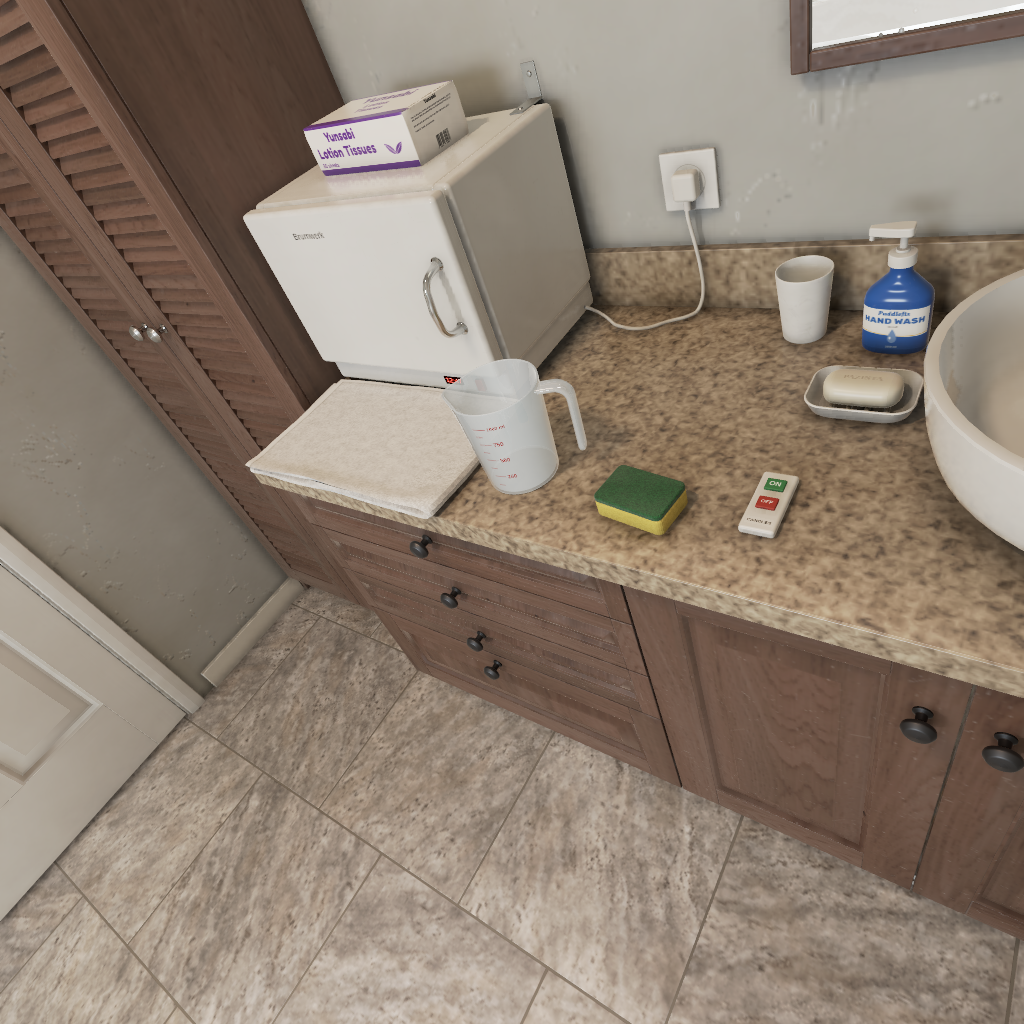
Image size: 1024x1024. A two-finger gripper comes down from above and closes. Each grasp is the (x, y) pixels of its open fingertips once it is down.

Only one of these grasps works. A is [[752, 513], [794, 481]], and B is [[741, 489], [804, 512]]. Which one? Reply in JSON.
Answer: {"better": "B", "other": "too_narrow"}

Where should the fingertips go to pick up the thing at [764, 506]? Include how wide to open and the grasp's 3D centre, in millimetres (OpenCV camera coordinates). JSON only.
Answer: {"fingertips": [[742, 501], [797, 511]], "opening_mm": 61, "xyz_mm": [293, -6, 757]}

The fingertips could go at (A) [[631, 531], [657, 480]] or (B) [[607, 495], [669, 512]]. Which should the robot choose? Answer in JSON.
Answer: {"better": "A", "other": "finger_hits_object"}

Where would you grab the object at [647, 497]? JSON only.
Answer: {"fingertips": [[625, 528], [693, 498]]}

